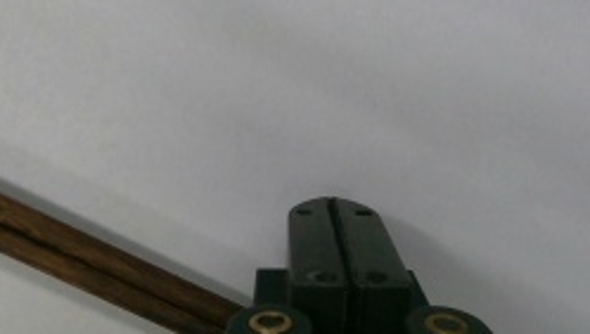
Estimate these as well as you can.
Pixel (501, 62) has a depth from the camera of 13.5 cm.
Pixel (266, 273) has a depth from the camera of 8.6 cm.
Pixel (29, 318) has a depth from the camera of 10.3 cm.
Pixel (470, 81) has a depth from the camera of 13.2 cm.
